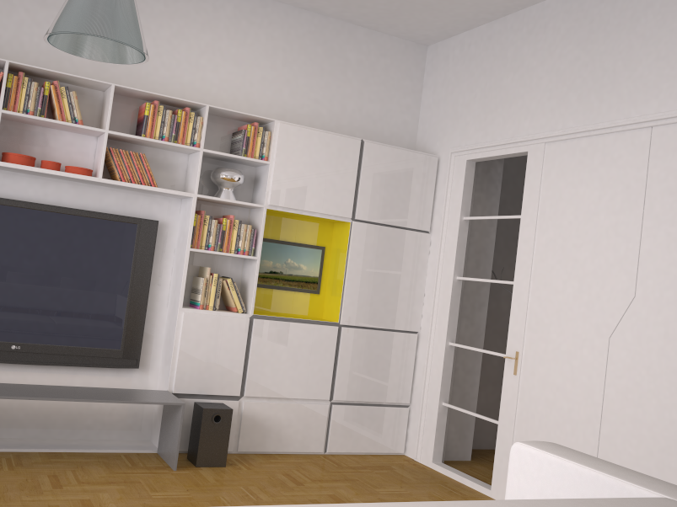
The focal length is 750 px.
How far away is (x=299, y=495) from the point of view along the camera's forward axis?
4.63 meters

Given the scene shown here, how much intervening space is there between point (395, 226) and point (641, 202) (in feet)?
6.96

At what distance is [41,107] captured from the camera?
4.84m

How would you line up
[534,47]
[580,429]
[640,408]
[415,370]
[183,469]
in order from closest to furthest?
[640,408] → [580,429] → [183,469] → [534,47] → [415,370]

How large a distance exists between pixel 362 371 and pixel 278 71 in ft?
8.16

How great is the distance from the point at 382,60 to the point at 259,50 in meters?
1.14

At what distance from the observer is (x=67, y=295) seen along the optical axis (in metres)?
5.08

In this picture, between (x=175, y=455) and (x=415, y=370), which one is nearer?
(x=175, y=455)

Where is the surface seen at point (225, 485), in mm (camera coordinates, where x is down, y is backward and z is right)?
(1438, -4642, -701)

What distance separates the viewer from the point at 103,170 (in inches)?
207

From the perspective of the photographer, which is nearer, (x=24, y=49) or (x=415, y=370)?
(x=24, y=49)

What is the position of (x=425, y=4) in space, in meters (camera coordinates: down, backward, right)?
(-1.89, -5.64, 0.66)

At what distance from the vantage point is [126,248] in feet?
17.2

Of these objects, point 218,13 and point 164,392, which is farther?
point 218,13

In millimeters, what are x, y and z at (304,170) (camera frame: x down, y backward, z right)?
(-630, -5650, -256)

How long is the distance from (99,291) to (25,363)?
0.67 m

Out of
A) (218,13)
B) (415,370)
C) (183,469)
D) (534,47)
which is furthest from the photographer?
(415,370)

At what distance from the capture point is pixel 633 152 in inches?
176

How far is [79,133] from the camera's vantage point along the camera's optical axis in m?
5.15

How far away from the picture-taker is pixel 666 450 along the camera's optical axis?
4045 mm

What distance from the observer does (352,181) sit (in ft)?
19.2

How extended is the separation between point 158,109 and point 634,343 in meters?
3.45

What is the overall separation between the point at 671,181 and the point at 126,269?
11.7 ft
